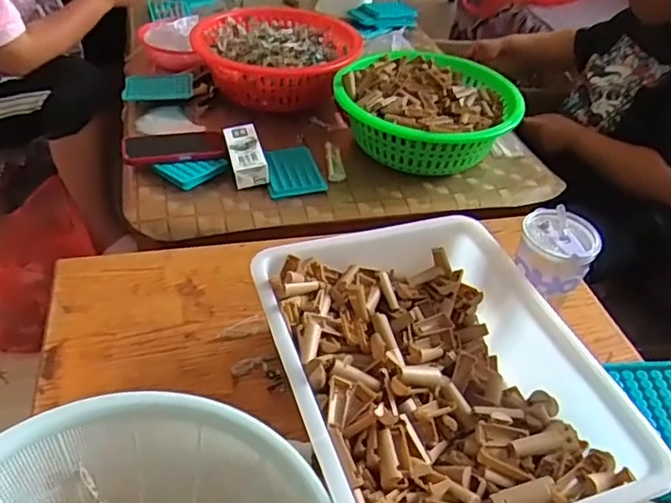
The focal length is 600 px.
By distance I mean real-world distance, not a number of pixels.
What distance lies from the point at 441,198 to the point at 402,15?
0.677 metres

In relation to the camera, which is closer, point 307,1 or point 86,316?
point 86,316

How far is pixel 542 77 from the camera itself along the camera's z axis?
63.97 inches

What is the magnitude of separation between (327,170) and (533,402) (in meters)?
0.554

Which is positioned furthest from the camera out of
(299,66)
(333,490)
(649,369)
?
(299,66)

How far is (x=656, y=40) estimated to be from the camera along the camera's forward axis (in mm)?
1176

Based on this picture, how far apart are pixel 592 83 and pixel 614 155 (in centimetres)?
17.0

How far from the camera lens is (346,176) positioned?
1.023 metres

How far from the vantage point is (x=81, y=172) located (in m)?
1.348

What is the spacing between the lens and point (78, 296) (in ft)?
2.445

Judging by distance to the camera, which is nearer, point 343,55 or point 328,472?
point 328,472

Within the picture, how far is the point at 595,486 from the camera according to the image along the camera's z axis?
0.503m

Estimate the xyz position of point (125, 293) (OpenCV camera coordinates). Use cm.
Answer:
(-26.1, 5.3, 75.2)

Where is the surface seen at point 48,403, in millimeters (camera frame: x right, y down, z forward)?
(-301, 160, 634)

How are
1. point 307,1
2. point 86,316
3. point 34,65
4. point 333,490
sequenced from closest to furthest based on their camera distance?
point 333,490 < point 86,316 < point 34,65 < point 307,1

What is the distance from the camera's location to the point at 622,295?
1.354 meters

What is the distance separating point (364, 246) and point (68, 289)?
0.372m

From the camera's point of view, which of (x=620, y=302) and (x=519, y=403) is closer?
(x=519, y=403)

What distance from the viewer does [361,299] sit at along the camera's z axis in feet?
2.152

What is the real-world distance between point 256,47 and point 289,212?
1.278ft

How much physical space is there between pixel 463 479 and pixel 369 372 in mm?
131

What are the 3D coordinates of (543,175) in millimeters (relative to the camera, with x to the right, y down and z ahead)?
(367, -135, 1066)

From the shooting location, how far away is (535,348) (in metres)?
0.645
